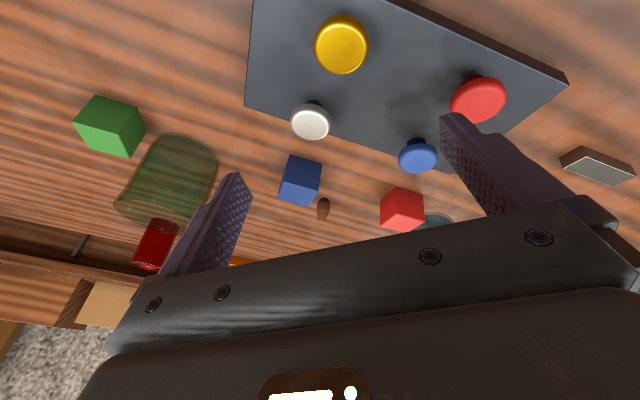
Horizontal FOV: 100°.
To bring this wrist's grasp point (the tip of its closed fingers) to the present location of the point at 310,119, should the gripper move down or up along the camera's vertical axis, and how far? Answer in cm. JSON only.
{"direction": "up", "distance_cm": 5.3}

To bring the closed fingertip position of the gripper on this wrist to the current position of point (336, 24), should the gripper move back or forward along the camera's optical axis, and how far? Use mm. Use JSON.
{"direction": "forward", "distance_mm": 27}

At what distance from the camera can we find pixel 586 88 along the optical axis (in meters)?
0.25

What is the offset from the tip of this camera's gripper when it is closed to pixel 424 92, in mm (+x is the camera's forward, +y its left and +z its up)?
(92, -86, 75)

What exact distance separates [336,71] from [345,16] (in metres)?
0.04

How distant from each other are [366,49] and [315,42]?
36 millimetres

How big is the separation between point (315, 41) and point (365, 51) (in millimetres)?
36

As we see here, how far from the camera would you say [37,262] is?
4.097ft

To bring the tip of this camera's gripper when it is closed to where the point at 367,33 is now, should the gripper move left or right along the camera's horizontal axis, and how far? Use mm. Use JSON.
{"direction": "right", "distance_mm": 24}

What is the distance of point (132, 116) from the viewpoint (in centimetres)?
33.6

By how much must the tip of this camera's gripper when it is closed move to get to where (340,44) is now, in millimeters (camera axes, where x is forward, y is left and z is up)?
(37, -6, 87)

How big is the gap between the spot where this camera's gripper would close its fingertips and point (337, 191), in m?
0.30

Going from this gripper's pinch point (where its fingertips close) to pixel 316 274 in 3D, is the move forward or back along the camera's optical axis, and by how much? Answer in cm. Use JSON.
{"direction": "back", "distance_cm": 8.8}

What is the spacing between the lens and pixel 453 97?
219 millimetres

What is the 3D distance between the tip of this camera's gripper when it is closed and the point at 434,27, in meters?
0.14

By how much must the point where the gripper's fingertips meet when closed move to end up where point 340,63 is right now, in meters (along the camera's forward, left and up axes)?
(0.049, -0.006, 0.080)

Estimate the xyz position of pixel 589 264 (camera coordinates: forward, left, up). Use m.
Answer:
(0.047, -0.047, -0.011)

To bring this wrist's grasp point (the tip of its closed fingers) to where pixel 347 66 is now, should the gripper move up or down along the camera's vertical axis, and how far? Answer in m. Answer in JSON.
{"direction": "up", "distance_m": 0.078}

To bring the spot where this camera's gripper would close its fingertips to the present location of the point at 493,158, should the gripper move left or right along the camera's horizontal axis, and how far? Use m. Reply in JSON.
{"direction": "right", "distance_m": 0.053}

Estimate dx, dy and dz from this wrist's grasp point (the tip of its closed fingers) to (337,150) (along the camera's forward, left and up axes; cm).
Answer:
(21.5, -1.5, 4.5)
